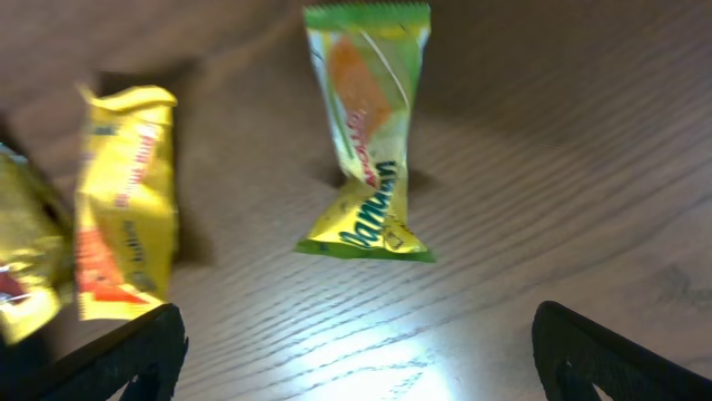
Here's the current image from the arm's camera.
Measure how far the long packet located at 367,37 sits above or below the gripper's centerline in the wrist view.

up 7.0 cm

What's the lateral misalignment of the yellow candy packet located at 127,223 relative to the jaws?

left 10.8 cm

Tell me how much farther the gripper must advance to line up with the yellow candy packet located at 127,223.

around 7.8 cm

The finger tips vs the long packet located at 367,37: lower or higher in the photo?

lower

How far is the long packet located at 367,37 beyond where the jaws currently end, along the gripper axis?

around 9.7 cm

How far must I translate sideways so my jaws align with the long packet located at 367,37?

right 0.6 cm

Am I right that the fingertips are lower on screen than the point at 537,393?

no

